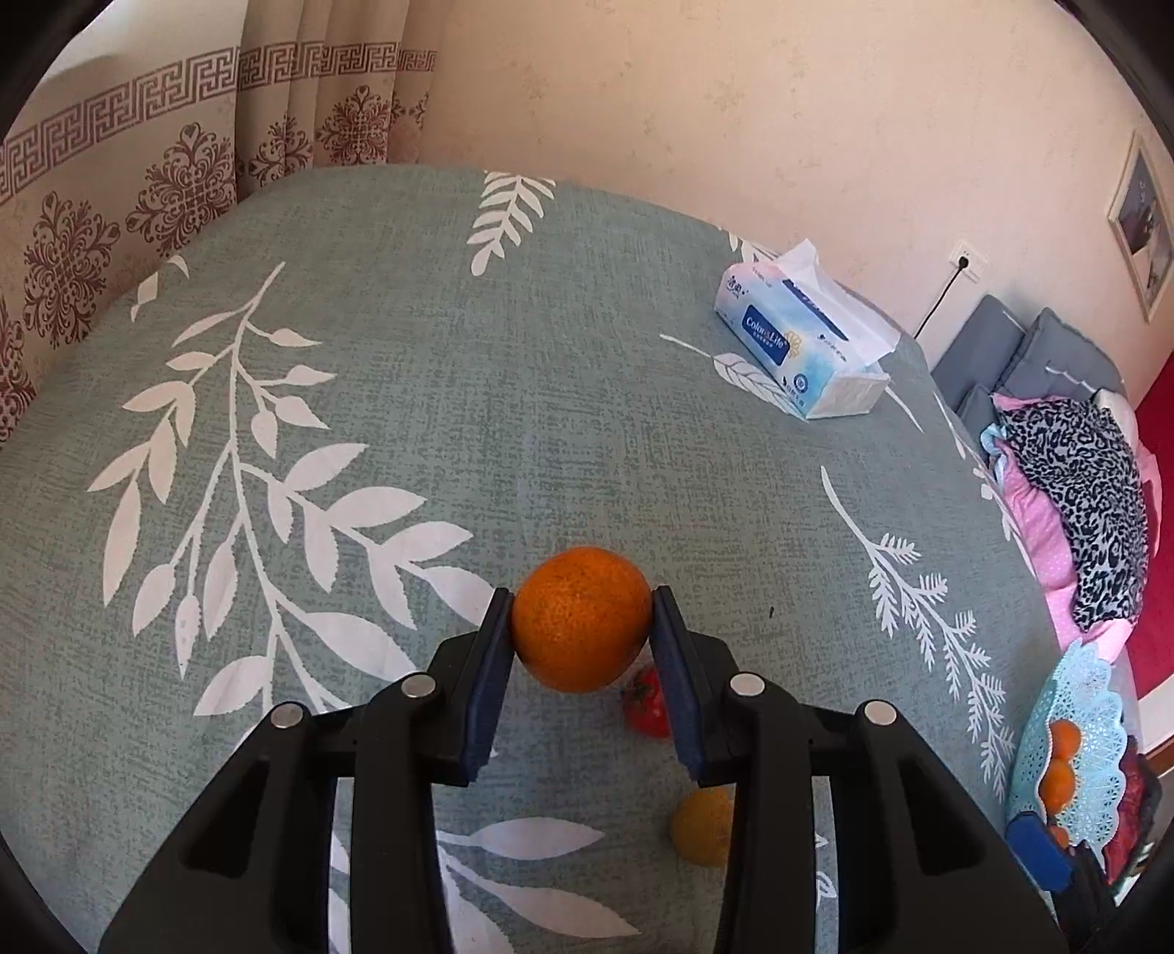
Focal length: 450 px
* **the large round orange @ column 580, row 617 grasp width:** 0.038 meters
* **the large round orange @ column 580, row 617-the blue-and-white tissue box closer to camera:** the large round orange
